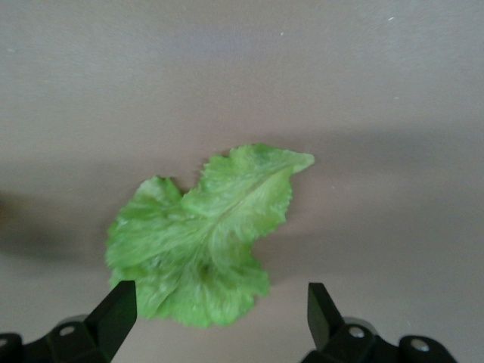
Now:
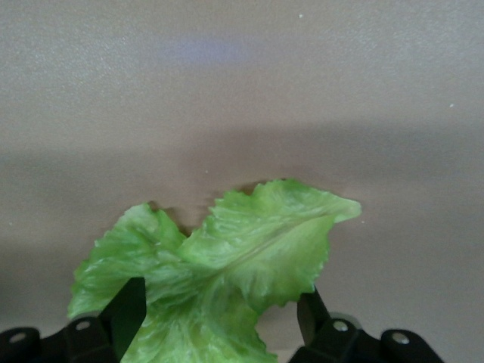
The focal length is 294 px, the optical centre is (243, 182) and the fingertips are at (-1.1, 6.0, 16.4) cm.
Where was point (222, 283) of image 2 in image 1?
[220, 229]
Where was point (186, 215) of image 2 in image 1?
[185, 179]
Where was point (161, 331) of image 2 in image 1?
[177, 272]
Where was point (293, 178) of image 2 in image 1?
[260, 143]
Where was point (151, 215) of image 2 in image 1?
[159, 187]
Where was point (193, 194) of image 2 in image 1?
[190, 163]
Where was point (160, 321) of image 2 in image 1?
[175, 265]
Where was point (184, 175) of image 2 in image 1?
[182, 149]
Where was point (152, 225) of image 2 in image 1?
[160, 195]
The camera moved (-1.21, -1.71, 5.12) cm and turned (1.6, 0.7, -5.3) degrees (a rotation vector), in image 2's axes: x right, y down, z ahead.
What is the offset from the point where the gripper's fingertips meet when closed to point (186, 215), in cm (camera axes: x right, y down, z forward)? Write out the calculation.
Same point in image 1: (185, 179)
Lens distortion: small
With the camera's turn undone = (185, 179) rotated by (-1.6, -0.7, 5.3) degrees = (181, 182)
Shift in y = 182 − 215 = -33 px
Pixels from centre = 182 − 182 = 0 px
Depth = (focal length × move down − pixels from centre × move ahead) ÷ shift = (294 × (-1.71) − 0 × 5.12) ÷ (-33) = (-502.74 − 0) ÷ (-33) = -502.74 ÷ (-33) = 15.2 cm
Right of the camera = (x − centre x) × depth ÷ focal length = (186 − 243) × 15.2 ÷ 294 = -2.9 cm
Down from the camera = (y − centre y) × depth ÷ focal length = (215 − 182) × 15.2 ÷ 294 = 1.7 cm
Offset = (right, down, depth) − fingertips = (-2.9, 1.7, 15.2) − (-1.1, 6.0, 16.4) = (-1.8, -4.3, -1.2) cm
If I closed now, would that point be between the fingertips? no
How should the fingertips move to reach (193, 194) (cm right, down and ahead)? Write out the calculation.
Same point in image 1: (190, 163)
Lens distortion: small
With the camera's turn undone = (190, 163) rotated by (-1.6, -0.7, 5.3) degrees = (188, 166)
Shift in y = 166 − 194 = -28 px
Pixels from centre = 166 − 182 = -16 px
Depth = (focal length × move down − pixels from centre × move ahead) ÷ shift = (294 × (-1.71) − (-16) × 5.12) ÷ (-28) = (-502.74 − (-81.92)) ÷ (-28) = -420.82 ÷ (-28) = 15.0 cm
Right of the camera = (x − centre x) × depth ÷ focal length = (193 − 243) × 15.0 ÷ 294 = -2.6 cm
Down from the camera = (y − centre y) × depth ÷ focal length = (194 − 182) × 15.0 ÷ 294 = 0.6 cm
Offset = (right, down, depth) − fingertips = (-2.6, 0.6, 15.0) − (-1.1, 6.0, 16.4) = (-1.5, -5.4, -1.4) cm
If I closed now, would that point be between the fingertips? no
